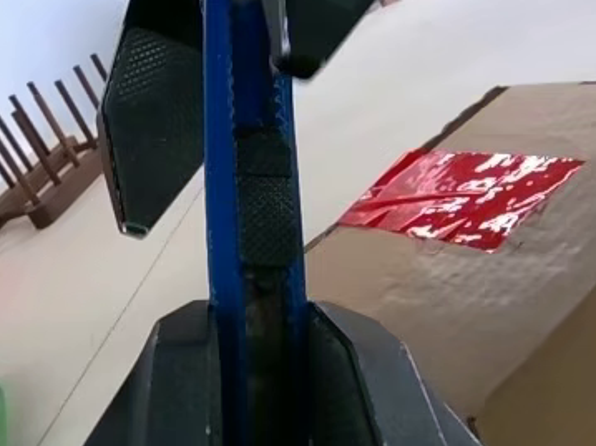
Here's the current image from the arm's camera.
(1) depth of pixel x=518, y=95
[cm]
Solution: roughly 25.0 cm
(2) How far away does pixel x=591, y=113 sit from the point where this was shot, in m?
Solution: roughly 0.214 m
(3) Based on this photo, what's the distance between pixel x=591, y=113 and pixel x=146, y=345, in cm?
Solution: roughly 18.0 cm
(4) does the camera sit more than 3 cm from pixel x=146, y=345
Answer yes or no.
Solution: yes
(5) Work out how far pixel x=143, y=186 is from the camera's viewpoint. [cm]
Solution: roughly 16.5 cm
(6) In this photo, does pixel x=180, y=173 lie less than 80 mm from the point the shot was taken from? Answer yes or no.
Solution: no
